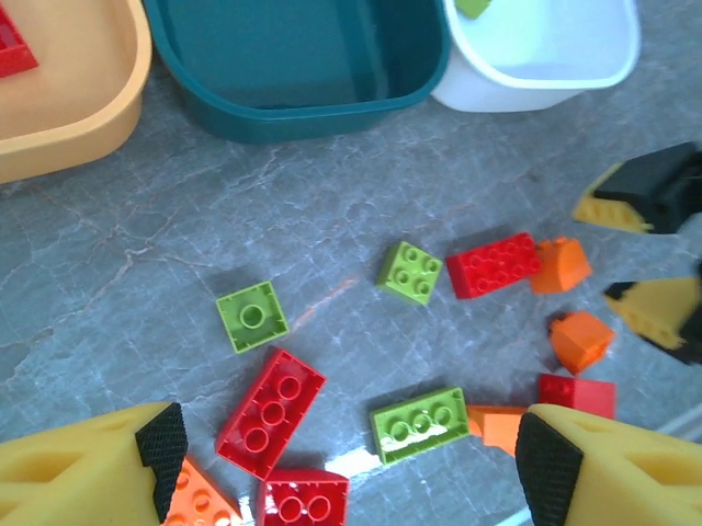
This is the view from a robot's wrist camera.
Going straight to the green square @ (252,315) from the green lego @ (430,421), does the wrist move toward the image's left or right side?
Left
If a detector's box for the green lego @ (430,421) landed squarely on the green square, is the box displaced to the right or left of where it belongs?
Left
